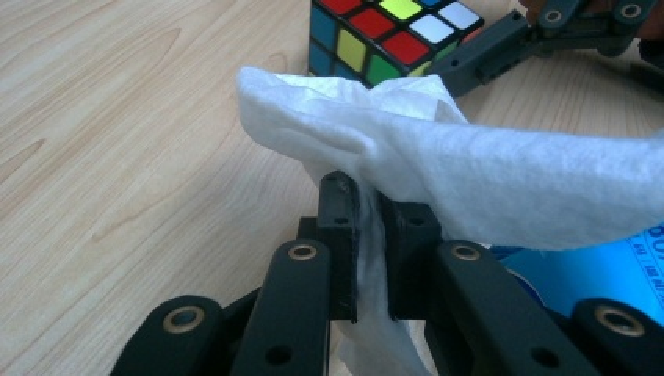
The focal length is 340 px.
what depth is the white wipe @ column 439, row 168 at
approx. 8.2 centimeters
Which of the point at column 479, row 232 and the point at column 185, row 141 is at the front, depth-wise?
the point at column 479, row 232
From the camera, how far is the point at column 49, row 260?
approx. 13.6 centimeters
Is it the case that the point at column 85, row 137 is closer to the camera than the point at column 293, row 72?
yes
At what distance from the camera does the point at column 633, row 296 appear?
approx. 8.5 centimeters
